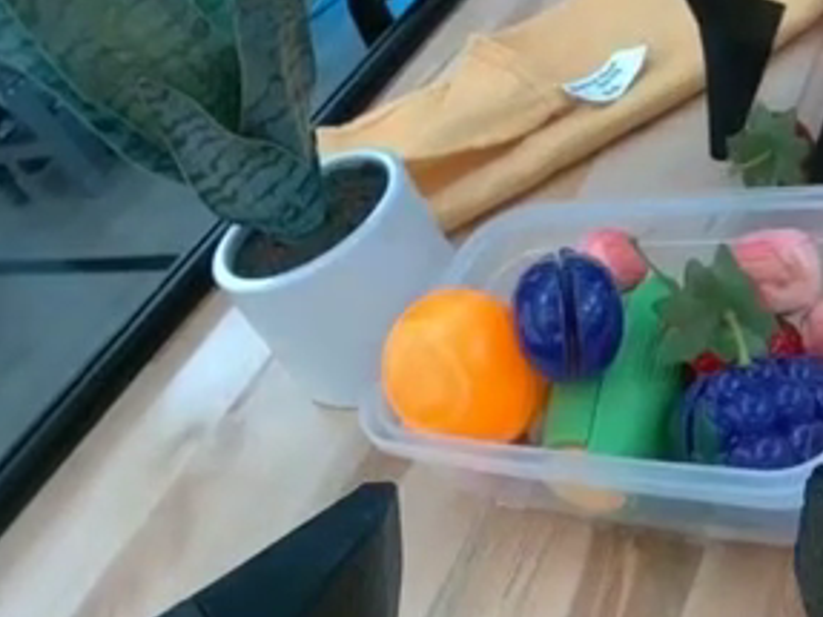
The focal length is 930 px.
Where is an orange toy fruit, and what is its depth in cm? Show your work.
Location: (460, 380)
Edge pixels: (454, 436), (475, 291)
Span in pixels = √((475 − 454)² + (436 − 291)²) = 147 px
Actual span ≈ 4.8 cm
Depth = focal length × actual span / span in pixels = 930 × 4.8 / 147 = 30.4 cm
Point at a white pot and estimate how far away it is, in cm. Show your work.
Location: (328, 305)
Edge pixels: (265, 339), (429, 208)
Span in pixels = √((429 − 265)² + (339 − 208)²) = 210 px
Actual span ≈ 8.8 cm
Depth = focal length × actual span / span in pixels = 930 × 8.8 / 210 = 39.0 cm
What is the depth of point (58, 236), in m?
3.38
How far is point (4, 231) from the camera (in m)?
3.70
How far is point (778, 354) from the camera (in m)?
0.29
